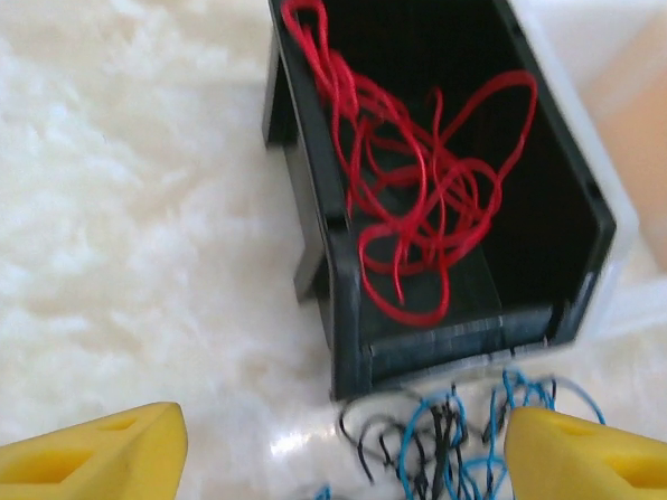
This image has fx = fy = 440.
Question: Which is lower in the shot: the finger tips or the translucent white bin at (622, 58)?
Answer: The finger tips.

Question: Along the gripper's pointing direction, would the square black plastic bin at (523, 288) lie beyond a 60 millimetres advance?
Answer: Yes.

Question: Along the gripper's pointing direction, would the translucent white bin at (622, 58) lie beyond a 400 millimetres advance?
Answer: No.

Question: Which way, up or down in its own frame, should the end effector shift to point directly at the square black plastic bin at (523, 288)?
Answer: Down.

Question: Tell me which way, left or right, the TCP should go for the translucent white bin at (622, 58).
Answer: Right.

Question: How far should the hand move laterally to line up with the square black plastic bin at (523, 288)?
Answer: Right: 0.089 metres.

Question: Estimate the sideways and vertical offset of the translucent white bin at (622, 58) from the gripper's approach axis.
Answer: Right: 0.174 metres and up: 0.069 metres.

